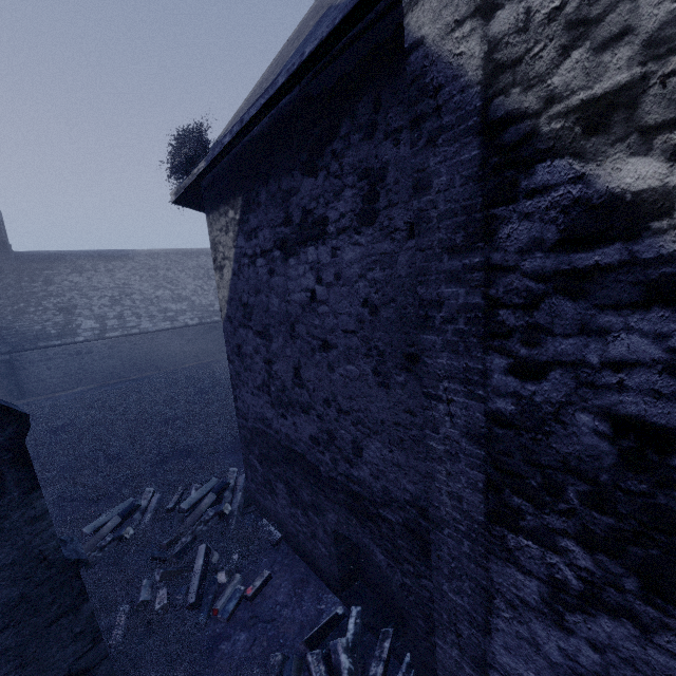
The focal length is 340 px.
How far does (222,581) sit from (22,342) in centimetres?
2188

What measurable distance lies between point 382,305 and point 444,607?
99.8 inches

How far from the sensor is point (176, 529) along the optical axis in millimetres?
7023

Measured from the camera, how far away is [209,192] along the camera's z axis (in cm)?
664

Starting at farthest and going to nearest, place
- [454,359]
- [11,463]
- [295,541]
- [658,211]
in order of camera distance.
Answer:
[295,541], [11,463], [454,359], [658,211]

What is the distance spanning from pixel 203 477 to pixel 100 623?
3.82 m

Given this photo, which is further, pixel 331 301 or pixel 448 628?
pixel 331 301

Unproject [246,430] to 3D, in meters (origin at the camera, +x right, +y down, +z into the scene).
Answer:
(-2.00, 2.02, 7.40)

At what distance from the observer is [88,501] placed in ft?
29.1

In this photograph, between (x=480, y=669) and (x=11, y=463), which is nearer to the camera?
(x=480, y=669)

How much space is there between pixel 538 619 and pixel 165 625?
18.2 feet

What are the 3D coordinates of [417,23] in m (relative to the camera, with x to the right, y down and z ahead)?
(0.44, -1.74, 1.87)

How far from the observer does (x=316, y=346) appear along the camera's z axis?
178 inches

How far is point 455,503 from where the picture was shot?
2.26 metres

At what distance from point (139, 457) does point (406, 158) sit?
11647 mm

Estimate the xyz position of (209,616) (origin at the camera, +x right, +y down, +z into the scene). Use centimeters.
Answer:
(-208, 450, 547)

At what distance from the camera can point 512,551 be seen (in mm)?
1979

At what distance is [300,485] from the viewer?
5.78 meters

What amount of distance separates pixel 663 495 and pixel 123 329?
87.0ft

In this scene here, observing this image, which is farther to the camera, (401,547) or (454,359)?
(401,547)

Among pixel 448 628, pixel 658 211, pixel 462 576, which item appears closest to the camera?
pixel 658 211

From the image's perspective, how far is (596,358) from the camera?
1.48 metres

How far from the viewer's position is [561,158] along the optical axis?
1455 mm
